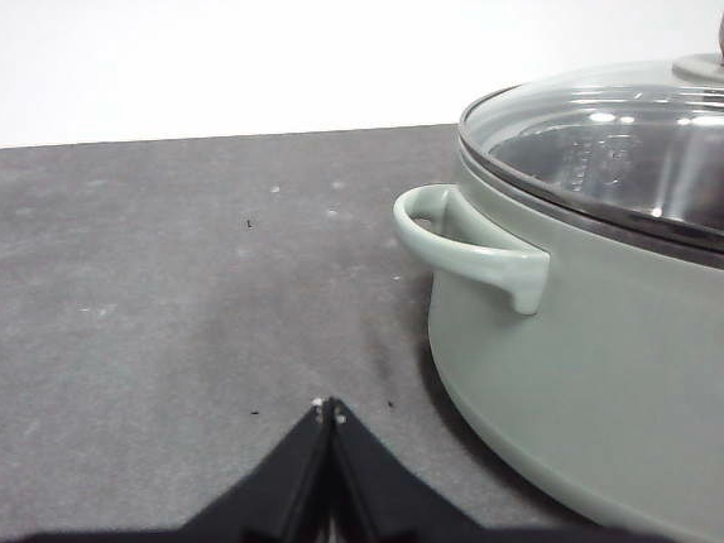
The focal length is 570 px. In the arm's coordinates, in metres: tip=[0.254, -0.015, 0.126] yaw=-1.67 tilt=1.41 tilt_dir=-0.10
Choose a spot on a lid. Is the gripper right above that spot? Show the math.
Lid: pixel (618, 144)
Where the gripper would land: below the image
Offset right in the image ≈ 0.166 m
Offset up in the image ≈ 0.232 m
Image right, in the arm's axes = (cos(yaw), sin(yaw)) = (cos(-1.67), sin(-1.67)) = (-0.099, -0.995)
Image up, in the arm's axes = (-sin(yaw), cos(yaw)) = (0.995, -0.099)
Move = offset right × image right + offset up × image up = 0.166 × (-0.099, -0.995) + 0.232 × (0.995, -0.099) = (0.214, -0.188) m
Target = tip + move = (0.254, -0.015) + (0.214, -0.188) = (0.468, -0.203) m
Distance to move = √(0.214² + (-0.188)²) = 0.285 m
Lined up (within 0.02 m)? 0.285 ≥ 0.02, so no
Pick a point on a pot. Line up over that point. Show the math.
Pot: pixel (574, 245)
Where the gripper would land: below the image
Offset right in the image ≈ 0.080 m
Offset up in the image ≈ 0.069 m
Image right, in the arm's axes = (cos(yaw), sin(yaw)) = (cos(-1.67), sin(-1.67)) = (-0.099, -0.995)
Image up, in the arm's axes = (-sin(yaw), cos(yaw)) = (0.995, -0.099)
Move = offset right × image right + offset up × image up = 0.080 × (-0.099, -0.995) + 0.069 × (0.995, -0.099) = (0.061, -0.086) m
Target = tip + move = (0.254, -0.015) + (0.061, -0.086) = (0.315, -0.101) m
Distance to move = √(0.061² + (-0.086)²) = 0.105 m
Already lined up (within 0.02 m)? 0.105 ≥ 0.02, so no
